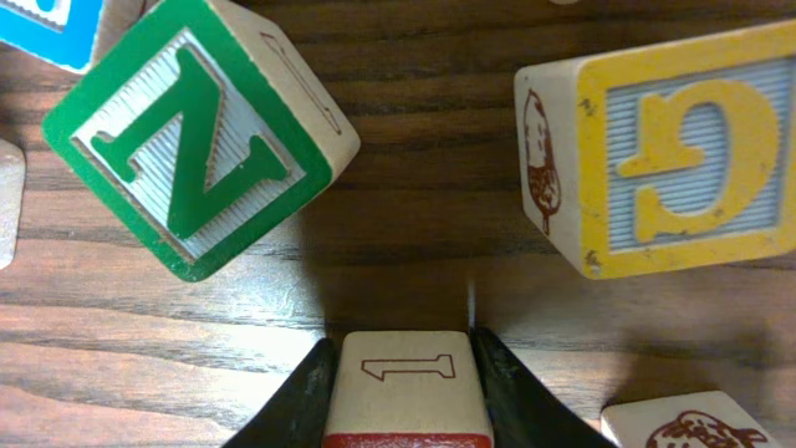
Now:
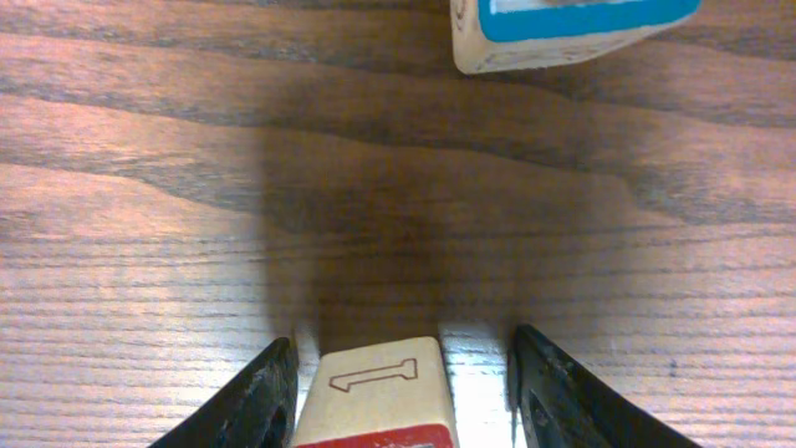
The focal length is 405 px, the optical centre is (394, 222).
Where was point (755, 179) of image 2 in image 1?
out of view
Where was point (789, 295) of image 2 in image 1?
out of view
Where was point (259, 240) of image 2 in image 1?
out of view
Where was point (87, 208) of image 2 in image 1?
out of view
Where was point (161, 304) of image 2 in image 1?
out of view
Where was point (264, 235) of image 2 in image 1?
out of view
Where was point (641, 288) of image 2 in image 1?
out of view
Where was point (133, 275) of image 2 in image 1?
out of view
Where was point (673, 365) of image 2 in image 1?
out of view
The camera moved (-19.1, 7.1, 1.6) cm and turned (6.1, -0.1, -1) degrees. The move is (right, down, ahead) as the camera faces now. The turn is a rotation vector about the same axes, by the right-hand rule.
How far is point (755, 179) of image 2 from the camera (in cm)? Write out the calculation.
Match in image 1: out of view, so can't triangulate
Estimated depth ≈ 8.6 cm
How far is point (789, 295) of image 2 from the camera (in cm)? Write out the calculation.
Match in image 1: out of view, so can't triangulate
Estimated depth ≈ 9.2 cm
